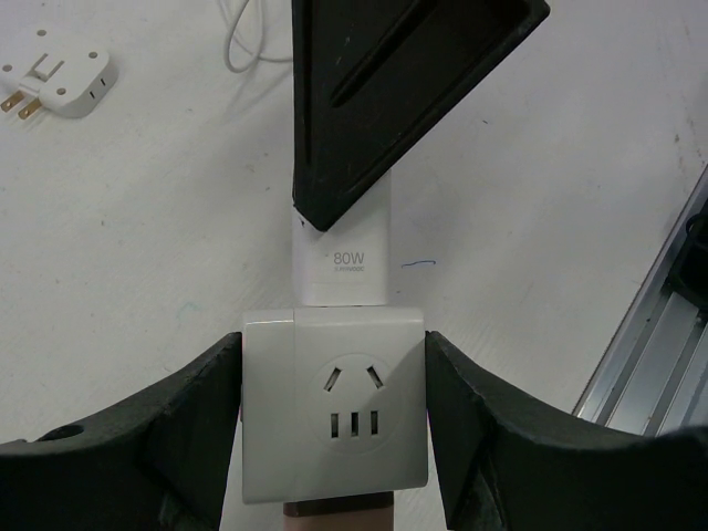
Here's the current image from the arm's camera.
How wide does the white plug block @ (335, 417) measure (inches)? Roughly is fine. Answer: 2 inches
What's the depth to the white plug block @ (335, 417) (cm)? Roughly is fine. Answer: 13 centimeters
